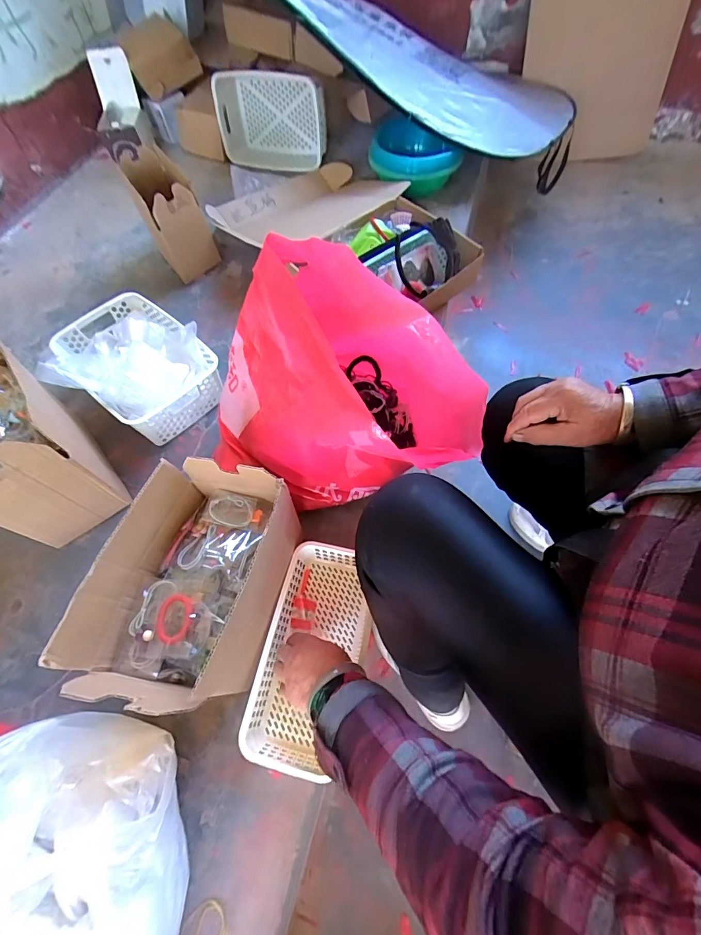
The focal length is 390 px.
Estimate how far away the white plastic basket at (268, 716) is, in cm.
52.5
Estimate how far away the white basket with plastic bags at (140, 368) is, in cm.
72.3
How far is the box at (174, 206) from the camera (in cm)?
90.0
